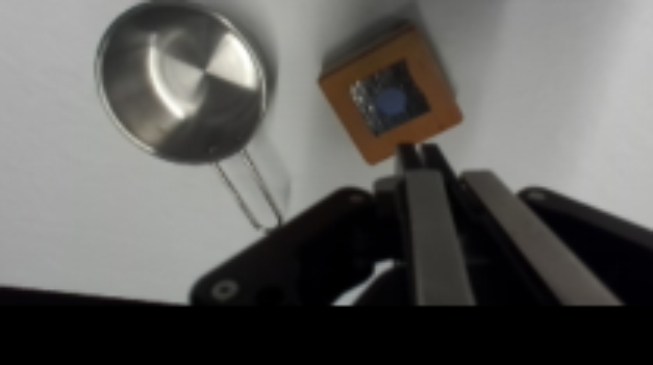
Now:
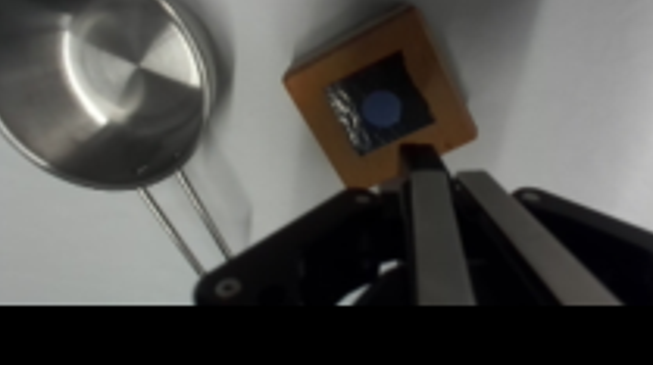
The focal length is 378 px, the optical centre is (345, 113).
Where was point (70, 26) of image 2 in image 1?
[155, 43]
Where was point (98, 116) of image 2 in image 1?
[176, 111]
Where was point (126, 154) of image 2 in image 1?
[199, 139]
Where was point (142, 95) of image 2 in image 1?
[207, 93]
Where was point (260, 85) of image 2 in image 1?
[297, 85]
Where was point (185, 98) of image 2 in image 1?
[241, 95]
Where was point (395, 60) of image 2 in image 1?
[400, 65]
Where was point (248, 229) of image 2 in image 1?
[287, 196]
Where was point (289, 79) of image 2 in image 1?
[322, 81]
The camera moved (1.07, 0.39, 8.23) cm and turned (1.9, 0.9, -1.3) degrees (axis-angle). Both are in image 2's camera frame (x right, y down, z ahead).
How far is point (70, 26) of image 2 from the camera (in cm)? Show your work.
Match in image 1: (155, 43)
Lens distortion: small
Corrected for the turn = (155, 43) rotated by (-1.9, -0.9, 1.3) degrees = (150, 51)
Disparity in x = 150 − 70 = 80 px
Pixels from centre = 150 − 345 = -195 px
Depth = (focal length × move right − pixels from centre × move ahead) ÷ disparity = (378 × 1.07 − (-195) × 8.23) ÷ 80 = (404.46 − (-1604.85)) ÷ 80 = 2009.31 ÷ 80 = 25.1 cm
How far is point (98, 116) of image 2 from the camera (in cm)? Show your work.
Match in image 1: (176, 111)
Lens distortion: small
Corrected for the turn = (176, 111) rotated by (-1.9, -0.9, 1.3) degrees = (169, 120)
Disparity in x = 169 − 98 = 71 px
Pixels from centre = 169 − 345 = -176 px
Depth = (focal length × move right − pixels from centre × move ahead) ÷ disparity = (378 × 1.07 − (-176) × 8.23) ÷ 71 = (404.46 − (-1448.48)) ÷ 71 = 1852.94 ÷ 71 = 26.1 cm
